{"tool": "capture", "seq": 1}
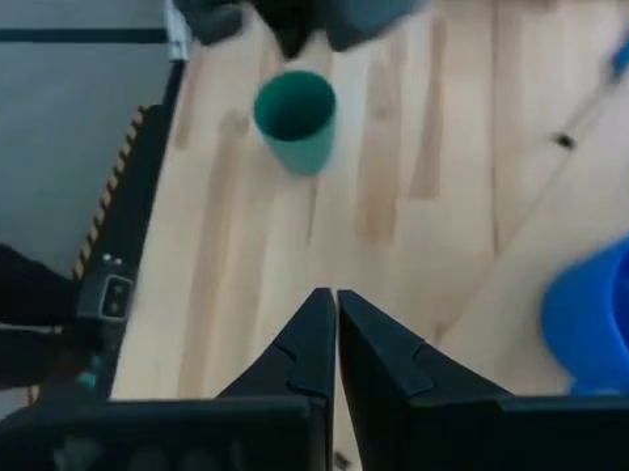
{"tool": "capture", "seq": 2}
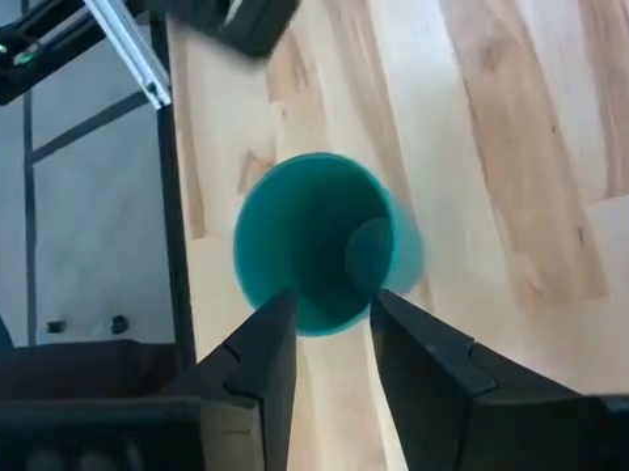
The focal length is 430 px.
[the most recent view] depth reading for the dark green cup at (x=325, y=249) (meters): 0.26
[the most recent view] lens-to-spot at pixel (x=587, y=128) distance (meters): 0.23
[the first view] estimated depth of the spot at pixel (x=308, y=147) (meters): 0.39
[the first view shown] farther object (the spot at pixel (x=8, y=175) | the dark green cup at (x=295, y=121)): spot at pixel (x=8, y=175)
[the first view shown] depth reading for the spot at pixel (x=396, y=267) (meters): 0.44
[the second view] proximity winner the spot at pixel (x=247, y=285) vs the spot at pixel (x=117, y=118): spot at pixel (x=247, y=285)
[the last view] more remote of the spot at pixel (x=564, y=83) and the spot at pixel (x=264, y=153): spot at pixel (x=264, y=153)
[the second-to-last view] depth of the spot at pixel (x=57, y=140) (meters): 1.47
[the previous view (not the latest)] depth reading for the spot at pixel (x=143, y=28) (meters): 1.59
